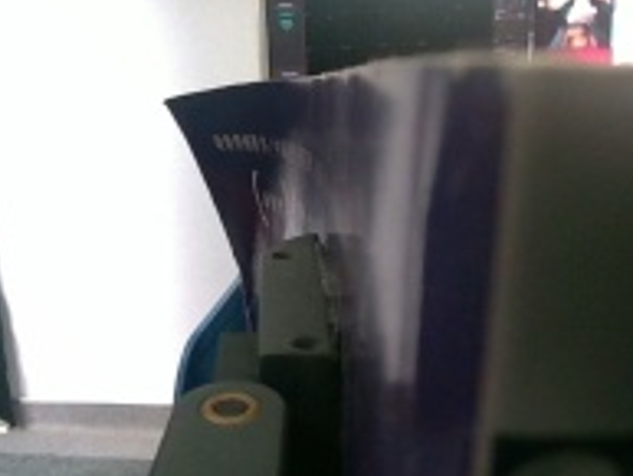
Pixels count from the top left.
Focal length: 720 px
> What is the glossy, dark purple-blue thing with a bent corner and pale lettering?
A book or magazine with a glossy cover
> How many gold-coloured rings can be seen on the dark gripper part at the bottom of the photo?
There is one gold-coloured ring.
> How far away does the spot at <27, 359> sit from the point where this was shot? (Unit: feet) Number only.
6.2
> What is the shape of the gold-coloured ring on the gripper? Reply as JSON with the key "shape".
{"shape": "oval"}
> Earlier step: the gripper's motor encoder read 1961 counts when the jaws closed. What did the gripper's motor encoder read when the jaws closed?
The motor encoder read 1961 counts.
